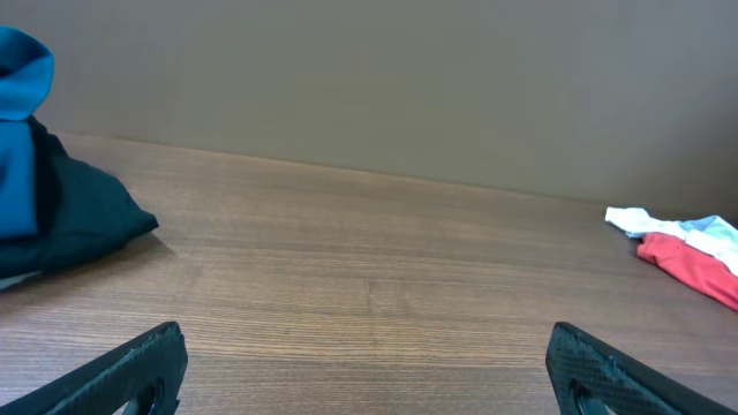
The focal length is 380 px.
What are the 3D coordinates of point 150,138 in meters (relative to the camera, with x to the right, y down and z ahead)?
(-0.339, -0.108, 0.576)

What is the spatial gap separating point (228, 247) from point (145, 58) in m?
0.329

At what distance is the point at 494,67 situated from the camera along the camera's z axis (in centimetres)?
57.0

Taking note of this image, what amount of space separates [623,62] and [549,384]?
1.735 feet

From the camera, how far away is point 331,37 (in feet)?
1.729

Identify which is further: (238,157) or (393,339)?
(238,157)

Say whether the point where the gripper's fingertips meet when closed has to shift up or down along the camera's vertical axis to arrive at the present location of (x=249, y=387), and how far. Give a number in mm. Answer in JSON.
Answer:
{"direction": "down", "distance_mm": 93}

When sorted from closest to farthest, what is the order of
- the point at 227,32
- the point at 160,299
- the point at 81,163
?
the point at 160,299 → the point at 81,163 → the point at 227,32

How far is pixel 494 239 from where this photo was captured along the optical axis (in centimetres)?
52.0

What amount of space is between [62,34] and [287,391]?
55.6cm

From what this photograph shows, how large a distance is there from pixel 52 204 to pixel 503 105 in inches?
23.07

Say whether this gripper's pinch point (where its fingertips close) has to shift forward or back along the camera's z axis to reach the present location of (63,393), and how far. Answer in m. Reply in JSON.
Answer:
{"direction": "back", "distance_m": 0.035}

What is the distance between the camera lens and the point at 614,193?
0.718m

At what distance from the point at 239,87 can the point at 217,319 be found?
14.58 inches

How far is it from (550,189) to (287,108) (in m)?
0.495

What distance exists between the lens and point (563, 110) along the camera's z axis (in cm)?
61.8

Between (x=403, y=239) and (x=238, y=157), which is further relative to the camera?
(x=238, y=157)

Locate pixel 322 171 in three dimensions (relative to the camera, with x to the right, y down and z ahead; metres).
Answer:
(-0.075, -0.060, 0.600)

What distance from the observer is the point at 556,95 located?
0.604 metres

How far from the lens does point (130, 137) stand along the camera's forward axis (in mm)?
572

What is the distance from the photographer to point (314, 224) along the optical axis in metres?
0.463

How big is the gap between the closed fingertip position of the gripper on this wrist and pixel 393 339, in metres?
0.247

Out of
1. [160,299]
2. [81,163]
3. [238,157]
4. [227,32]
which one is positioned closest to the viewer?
[160,299]

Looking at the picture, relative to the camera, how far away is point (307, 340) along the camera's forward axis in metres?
0.308

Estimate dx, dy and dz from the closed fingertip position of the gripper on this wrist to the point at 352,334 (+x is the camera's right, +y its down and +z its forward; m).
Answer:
(-0.014, 0.076, 0.228)

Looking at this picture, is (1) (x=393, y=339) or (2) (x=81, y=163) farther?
(2) (x=81, y=163)

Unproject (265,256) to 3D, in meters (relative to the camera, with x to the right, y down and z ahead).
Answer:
(-0.109, 0.050, 0.392)
